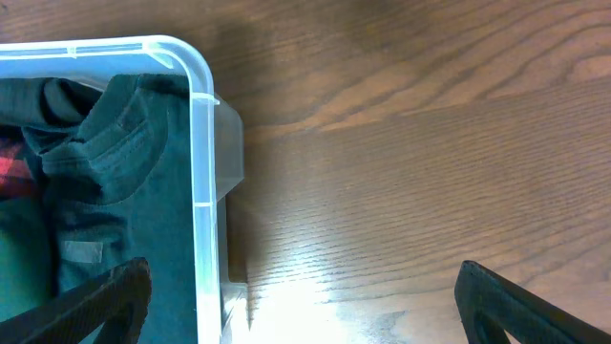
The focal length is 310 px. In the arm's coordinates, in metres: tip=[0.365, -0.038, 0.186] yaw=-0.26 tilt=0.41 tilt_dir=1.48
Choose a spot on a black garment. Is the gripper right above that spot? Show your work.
Black garment: pixel (107, 139)
Spot straight below the gripper: (318, 202)
Gap right in the image ≈ -0.123 m
Gap up in the image ≈ 0.051 m
Image right, in the arm's axes = (cos(yaw), sin(yaw)) = (cos(-0.26), sin(-0.26)) = (0.966, -0.257)
Image up, in the arm's axes = (-sin(yaw), cos(yaw)) = (0.257, 0.966)
Move = gap right * image right + gap up * image up = -0.123 * (0.966, -0.257) + 0.051 * (0.257, 0.966) = (-0.106, 0.081) m
Target = tip + move = (0.365, -0.038) + (-0.106, 0.081) = (0.259, 0.043) m
Distance to move = sqrt((-0.106)^2 + 0.081^2) = 0.133 m
Lined up (within 0.02 m)? 0.133 >= 0.02, so no
